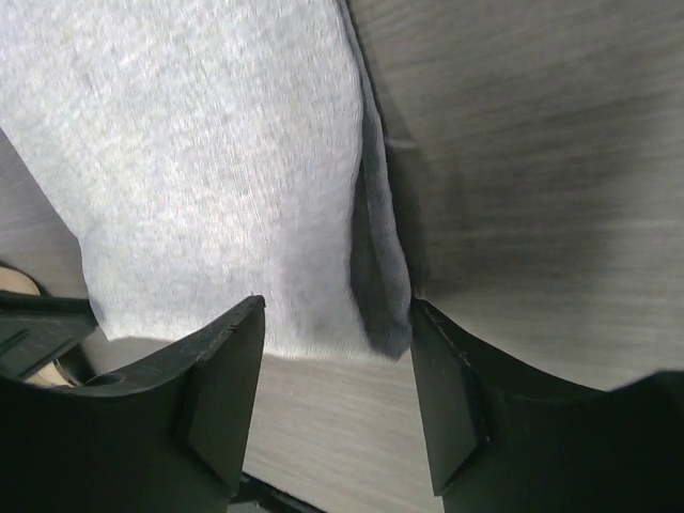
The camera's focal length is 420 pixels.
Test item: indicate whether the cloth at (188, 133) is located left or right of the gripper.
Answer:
left
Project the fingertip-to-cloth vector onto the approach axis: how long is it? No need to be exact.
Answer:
approximately 7 cm
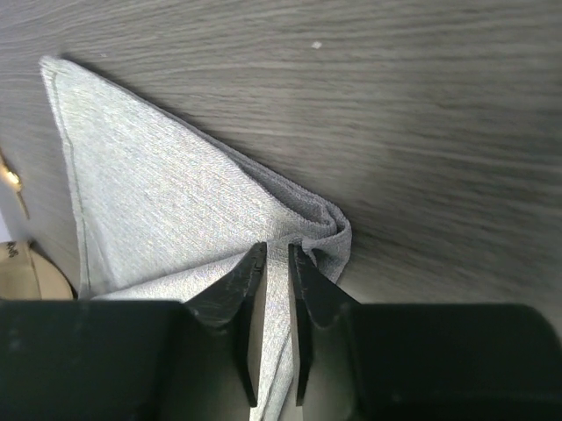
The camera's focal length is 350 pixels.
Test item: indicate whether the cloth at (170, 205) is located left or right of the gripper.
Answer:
left
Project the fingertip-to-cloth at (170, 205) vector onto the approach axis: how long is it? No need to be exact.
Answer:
approximately 5 cm
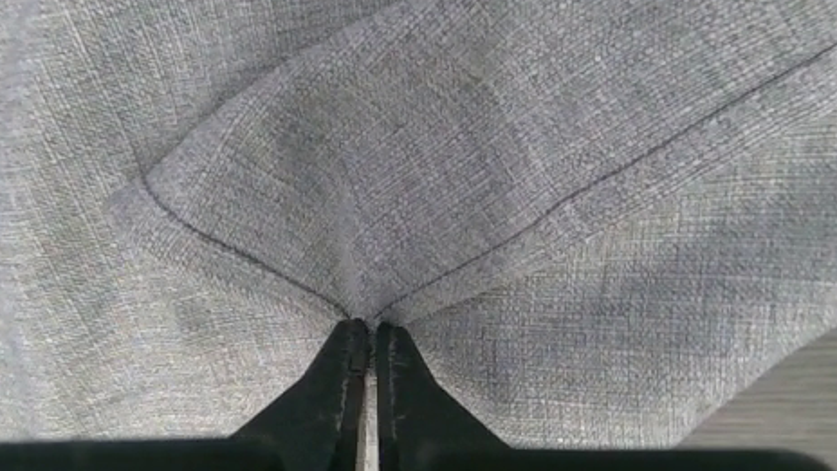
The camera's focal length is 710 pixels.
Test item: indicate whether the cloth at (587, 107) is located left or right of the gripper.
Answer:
right
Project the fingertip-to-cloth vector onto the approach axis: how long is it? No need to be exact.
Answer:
approximately 2 cm
